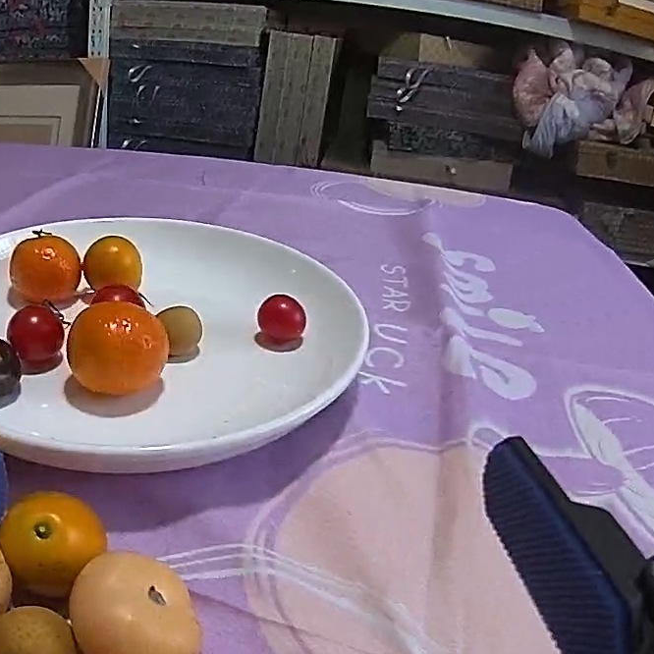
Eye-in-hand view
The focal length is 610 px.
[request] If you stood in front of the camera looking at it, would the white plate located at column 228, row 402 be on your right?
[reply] Yes
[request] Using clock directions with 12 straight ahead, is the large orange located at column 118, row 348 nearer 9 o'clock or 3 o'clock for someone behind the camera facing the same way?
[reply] 9 o'clock
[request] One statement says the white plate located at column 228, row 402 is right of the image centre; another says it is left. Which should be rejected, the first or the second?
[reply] The first
